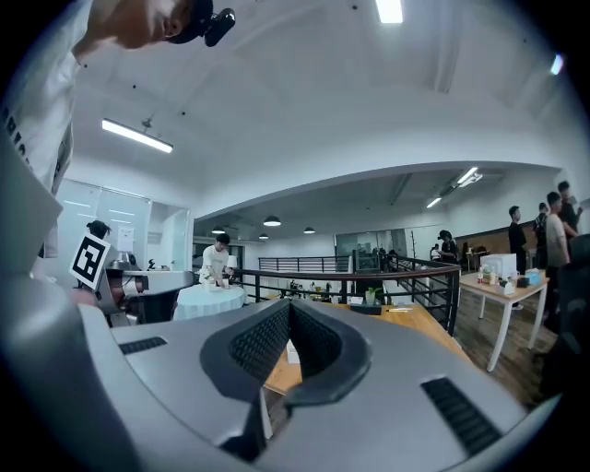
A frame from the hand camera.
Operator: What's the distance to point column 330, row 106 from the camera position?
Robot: approx. 1.78 metres
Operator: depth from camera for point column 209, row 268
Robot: approx. 1.67 metres
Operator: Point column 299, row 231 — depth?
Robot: approx. 6.50 metres
